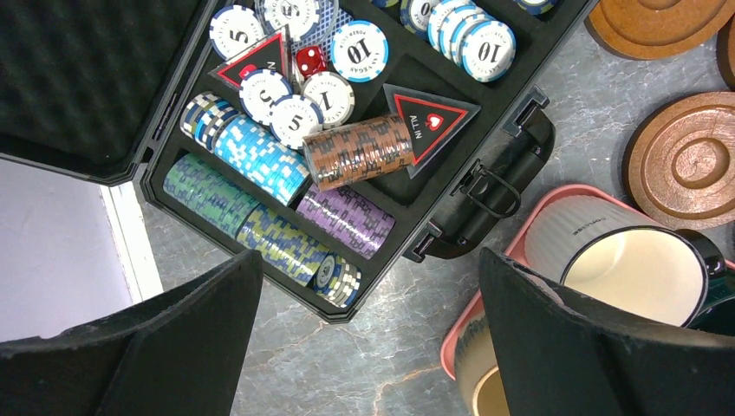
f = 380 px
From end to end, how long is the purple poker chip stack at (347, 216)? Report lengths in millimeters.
It's 67 mm long.
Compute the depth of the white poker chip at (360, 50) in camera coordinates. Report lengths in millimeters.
The camera is 256 mm from the white poker chip at (360, 50).
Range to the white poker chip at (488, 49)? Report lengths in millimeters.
Somewhere near 258 mm.
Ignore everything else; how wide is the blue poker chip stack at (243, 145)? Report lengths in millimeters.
Something like 36 mm.
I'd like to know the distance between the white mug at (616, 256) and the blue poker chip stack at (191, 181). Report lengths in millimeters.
Estimated: 352 mm.
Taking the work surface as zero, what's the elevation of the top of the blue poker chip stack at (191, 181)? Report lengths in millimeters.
Its top is 68 mm up.
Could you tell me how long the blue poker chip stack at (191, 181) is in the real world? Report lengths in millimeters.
I'd guess 67 mm.
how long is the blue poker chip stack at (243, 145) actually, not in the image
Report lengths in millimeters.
My estimate is 70 mm.
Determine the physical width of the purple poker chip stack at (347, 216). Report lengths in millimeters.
Somewhere near 36 mm.
